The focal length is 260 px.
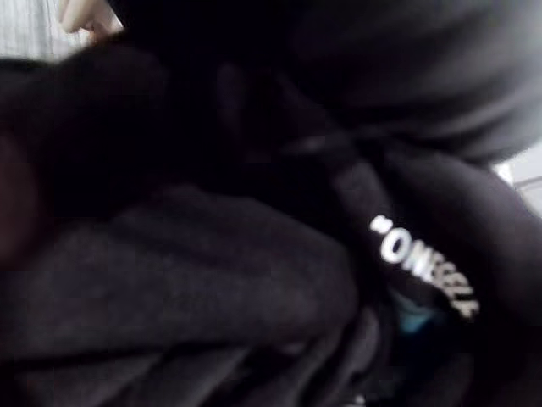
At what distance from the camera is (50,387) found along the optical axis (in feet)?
0.14

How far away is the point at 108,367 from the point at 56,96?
0.163ft

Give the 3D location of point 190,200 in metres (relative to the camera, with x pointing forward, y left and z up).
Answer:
(0.054, 0.018, 0.002)

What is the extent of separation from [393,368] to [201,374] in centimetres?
4.6

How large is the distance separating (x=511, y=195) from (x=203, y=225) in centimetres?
6.7

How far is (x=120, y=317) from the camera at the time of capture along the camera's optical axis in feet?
0.15

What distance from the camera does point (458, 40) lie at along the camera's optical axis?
47mm

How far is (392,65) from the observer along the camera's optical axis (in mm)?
51

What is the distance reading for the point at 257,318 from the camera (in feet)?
0.16

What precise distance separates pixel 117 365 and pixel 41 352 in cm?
1.2

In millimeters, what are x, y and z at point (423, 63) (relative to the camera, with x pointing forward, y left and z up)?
(50, -28, 29)

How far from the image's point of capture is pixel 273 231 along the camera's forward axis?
5.5cm

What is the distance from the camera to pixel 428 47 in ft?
0.16

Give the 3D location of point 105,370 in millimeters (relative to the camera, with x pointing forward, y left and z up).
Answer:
(44, 30, -28)

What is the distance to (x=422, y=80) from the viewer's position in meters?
0.05

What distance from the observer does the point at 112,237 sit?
47mm

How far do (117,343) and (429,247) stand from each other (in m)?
0.07
